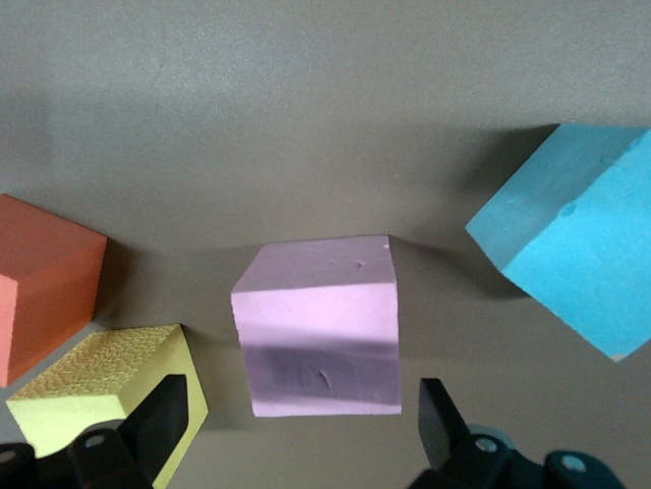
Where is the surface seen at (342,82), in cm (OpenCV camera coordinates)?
(0.6, -7.4, 17.6)

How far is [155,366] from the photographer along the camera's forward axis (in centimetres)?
20.3

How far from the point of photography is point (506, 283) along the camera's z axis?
0.654 ft

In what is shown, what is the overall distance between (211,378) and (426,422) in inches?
5.80

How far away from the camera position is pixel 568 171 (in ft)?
0.47

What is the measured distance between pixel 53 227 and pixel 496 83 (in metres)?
0.23

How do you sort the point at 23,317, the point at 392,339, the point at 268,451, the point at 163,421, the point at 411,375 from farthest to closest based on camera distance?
the point at 268,451, the point at 411,375, the point at 23,317, the point at 392,339, the point at 163,421

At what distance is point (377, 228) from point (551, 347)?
11.4cm

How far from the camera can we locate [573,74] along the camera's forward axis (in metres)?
0.17

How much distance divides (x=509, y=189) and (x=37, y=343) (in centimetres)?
23.5

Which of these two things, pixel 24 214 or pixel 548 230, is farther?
pixel 24 214

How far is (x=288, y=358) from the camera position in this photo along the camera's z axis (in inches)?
6.21

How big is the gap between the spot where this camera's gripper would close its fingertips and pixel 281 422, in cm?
9.5

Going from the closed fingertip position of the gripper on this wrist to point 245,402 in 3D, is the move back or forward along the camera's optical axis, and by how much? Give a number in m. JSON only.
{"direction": "forward", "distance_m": 0.079}

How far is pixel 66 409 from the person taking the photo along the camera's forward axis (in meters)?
0.18

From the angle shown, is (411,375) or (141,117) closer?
(141,117)

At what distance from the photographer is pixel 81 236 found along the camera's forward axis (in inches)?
8.12

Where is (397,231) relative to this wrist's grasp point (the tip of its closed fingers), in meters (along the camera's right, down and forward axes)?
(0.044, -0.071, 0.032)

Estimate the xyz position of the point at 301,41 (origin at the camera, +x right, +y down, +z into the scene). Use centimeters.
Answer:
(-1.2, -9.1, 17.2)

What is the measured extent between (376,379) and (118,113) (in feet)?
0.57

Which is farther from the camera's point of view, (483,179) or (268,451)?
(268,451)

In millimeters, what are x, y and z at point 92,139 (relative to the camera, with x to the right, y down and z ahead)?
(-119, -55, 197)

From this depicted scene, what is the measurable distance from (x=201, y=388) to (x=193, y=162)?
0.453 feet

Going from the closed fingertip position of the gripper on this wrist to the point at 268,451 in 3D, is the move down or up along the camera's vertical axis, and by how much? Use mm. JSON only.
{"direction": "down", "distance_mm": 69}

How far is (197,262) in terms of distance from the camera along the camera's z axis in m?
0.21

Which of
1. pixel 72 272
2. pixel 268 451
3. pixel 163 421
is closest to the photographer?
pixel 163 421

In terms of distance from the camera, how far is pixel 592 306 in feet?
0.45
